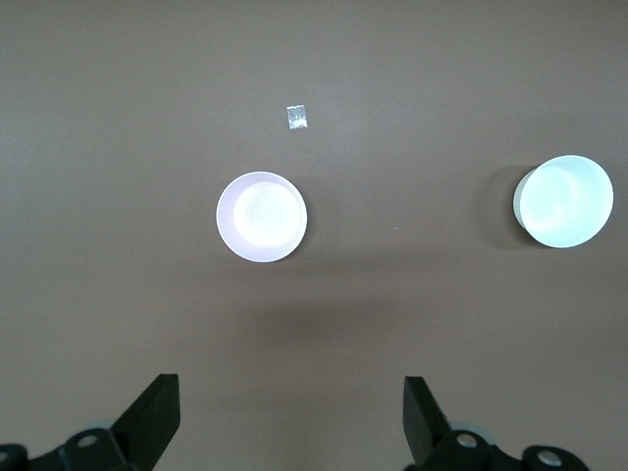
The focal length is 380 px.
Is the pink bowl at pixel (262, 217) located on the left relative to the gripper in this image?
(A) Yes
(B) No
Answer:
(A)
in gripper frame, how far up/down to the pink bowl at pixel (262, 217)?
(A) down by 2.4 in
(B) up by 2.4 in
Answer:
(B)
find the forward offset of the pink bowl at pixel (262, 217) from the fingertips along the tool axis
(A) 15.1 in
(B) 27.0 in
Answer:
(A)
